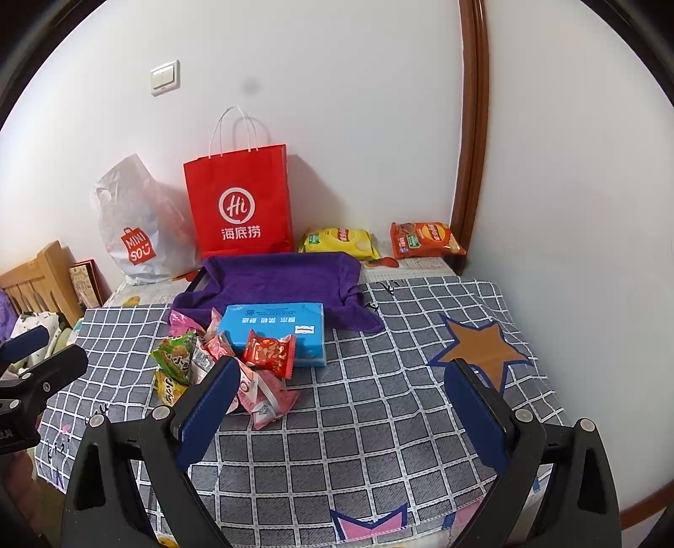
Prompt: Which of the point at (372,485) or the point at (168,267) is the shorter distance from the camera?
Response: The point at (372,485)

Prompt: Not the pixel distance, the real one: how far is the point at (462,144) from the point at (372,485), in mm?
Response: 759 mm

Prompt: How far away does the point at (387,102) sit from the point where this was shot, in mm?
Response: 513 mm

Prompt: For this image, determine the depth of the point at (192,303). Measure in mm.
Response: 453 mm

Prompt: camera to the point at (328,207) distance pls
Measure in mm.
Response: 662 mm

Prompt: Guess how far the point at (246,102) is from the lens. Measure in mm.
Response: 470 mm

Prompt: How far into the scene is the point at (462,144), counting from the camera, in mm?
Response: 576 mm

